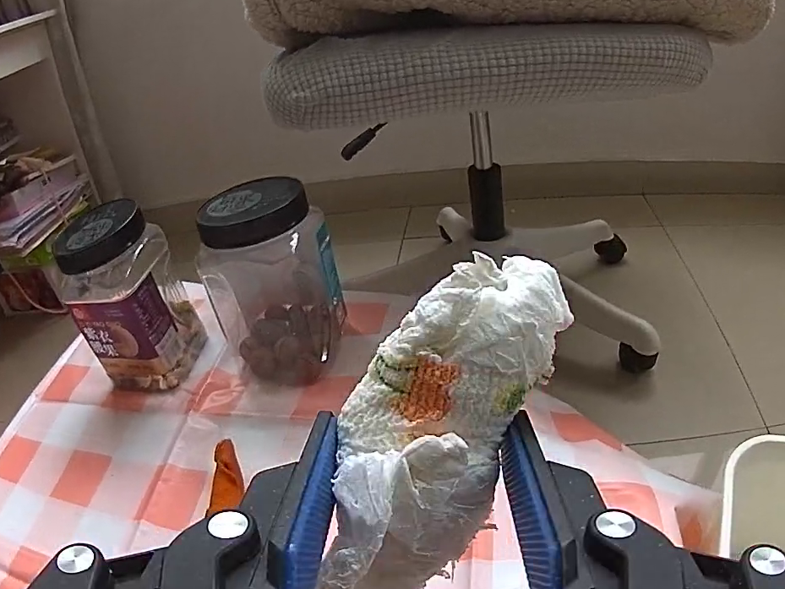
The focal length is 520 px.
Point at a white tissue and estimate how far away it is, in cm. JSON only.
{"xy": [446, 382], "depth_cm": 10.7}
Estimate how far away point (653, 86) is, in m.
0.44
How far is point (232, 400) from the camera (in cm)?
43.0
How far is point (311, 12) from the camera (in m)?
0.42
